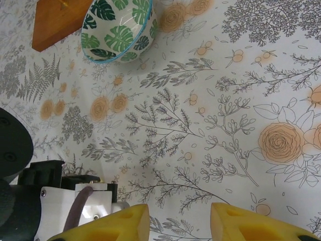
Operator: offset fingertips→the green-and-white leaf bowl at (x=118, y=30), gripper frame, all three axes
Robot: Left 89 mm, up 74 mm, forward 291 mm
